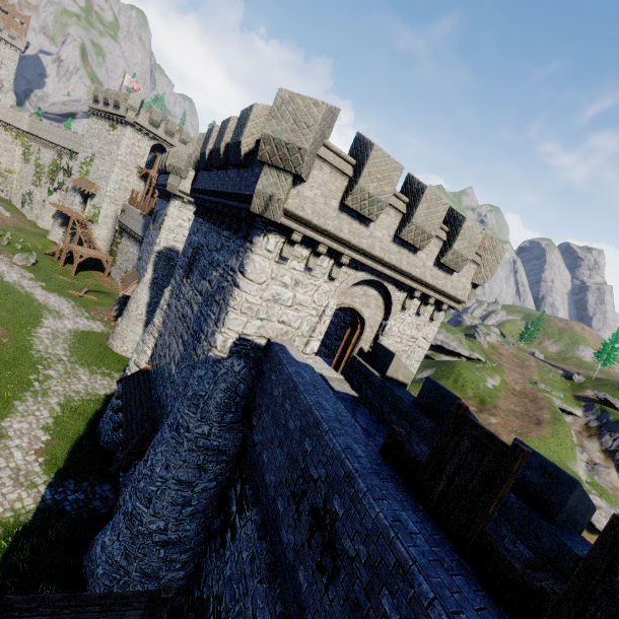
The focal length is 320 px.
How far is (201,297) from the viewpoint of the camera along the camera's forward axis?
1258 cm

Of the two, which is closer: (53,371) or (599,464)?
(53,371)

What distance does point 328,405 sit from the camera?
23.9ft

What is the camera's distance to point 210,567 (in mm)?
10239

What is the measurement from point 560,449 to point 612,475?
339 inches

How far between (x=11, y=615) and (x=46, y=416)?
12.9 meters

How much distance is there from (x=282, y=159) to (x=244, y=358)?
6054mm

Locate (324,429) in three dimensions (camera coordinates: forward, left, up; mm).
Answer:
(6320, -288, -2348)

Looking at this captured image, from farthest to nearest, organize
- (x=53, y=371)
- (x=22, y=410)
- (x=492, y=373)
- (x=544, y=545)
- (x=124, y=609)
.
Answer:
(x=492, y=373) → (x=53, y=371) → (x=22, y=410) → (x=124, y=609) → (x=544, y=545)

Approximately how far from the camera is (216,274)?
38.8 feet

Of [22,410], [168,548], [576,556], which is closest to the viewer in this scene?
[576,556]

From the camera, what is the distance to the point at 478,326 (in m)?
73.0

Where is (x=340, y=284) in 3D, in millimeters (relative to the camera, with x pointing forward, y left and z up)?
(11461, -1091, 875)

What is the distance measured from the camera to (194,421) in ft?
33.0

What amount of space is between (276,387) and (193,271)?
8084mm

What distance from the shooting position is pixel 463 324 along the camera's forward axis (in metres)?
79.2

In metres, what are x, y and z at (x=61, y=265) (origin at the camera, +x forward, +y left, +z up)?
(40.58, 31.11, 5.53)

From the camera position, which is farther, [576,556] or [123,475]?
[123,475]

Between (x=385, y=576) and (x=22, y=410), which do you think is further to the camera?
(x=22, y=410)

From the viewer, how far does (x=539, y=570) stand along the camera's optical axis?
5.97 metres

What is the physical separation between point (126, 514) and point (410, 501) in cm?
1001

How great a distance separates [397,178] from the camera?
32.6ft

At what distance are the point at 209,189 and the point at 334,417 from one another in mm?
11191
